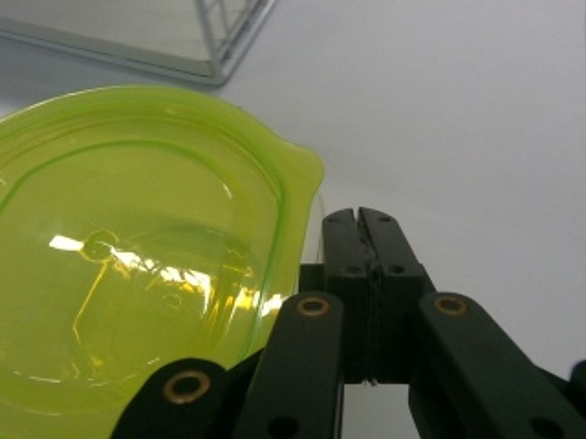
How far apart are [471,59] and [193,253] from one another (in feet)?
0.60

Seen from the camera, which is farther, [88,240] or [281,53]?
[281,53]

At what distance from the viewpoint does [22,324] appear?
0.14 meters

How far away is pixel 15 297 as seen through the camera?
5.94 inches

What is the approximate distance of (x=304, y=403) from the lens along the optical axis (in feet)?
0.17

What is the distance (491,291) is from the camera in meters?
0.15

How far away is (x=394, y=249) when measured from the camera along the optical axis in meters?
0.09

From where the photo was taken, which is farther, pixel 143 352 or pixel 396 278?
pixel 143 352

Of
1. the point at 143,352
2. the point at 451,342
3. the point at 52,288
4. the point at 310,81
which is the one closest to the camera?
the point at 451,342

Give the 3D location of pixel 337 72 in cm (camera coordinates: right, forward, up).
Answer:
(2.5, 21.3, 8.0)

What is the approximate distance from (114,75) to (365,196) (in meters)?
0.15

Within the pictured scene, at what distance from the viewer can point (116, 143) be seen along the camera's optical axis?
0.19 metres

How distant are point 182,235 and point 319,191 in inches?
2.40

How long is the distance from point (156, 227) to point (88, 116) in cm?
6.7

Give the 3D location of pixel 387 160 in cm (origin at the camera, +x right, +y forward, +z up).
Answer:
(4.5, 18.5, 2.8)

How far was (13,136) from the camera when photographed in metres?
0.19

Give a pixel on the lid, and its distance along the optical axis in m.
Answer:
(118, 266), 0.159 m

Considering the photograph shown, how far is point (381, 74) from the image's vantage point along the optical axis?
0.21 meters
